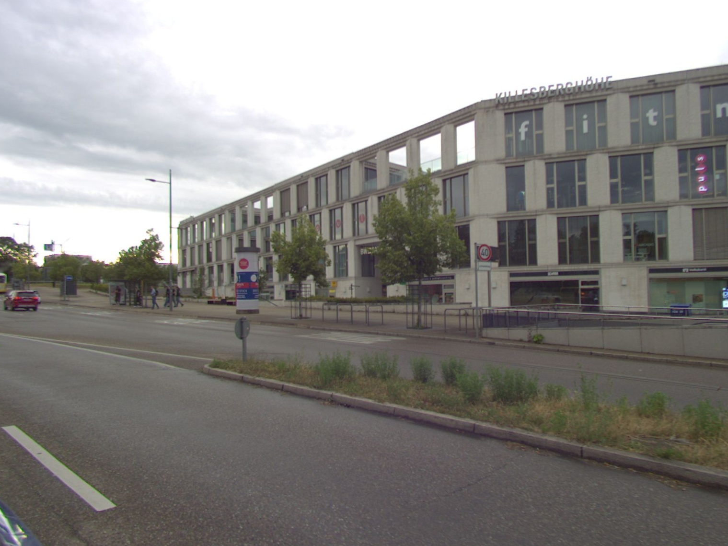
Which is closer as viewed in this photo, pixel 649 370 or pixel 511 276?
pixel 649 370

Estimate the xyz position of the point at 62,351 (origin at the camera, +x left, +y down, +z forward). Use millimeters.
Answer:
(7696, 1943, 12486)

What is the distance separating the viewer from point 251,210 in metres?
68.2

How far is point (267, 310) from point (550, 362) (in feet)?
84.8

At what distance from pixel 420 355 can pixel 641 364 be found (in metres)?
5.28

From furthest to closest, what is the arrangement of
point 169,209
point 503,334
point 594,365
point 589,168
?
1. point 169,209
2. point 589,168
3. point 503,334
4. point 594,365

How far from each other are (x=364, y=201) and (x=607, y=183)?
2228 centimetres

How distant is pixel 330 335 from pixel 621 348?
9883mm

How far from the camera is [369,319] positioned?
25.5m

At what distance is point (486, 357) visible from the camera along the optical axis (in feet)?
40.8

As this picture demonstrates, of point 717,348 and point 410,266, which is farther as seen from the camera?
point 410,266

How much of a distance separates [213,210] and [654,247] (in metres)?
64.5

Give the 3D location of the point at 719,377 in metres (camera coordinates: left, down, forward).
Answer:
(-7.11, 2.03, 9.31)

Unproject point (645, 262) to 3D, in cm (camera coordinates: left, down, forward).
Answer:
(-1898, -68, 3159)

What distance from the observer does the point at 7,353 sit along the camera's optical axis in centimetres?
1197

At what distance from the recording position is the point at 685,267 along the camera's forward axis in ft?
101

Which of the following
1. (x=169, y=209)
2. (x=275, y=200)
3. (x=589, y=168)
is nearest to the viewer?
(x=589, y=168)

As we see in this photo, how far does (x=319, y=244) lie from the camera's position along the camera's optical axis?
85.6ft

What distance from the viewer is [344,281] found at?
49.4 meters

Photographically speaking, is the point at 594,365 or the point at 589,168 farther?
the point at 589,168

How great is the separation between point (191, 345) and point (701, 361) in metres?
13.8

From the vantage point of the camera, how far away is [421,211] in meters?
19.7

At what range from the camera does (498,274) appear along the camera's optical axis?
35.1 meters
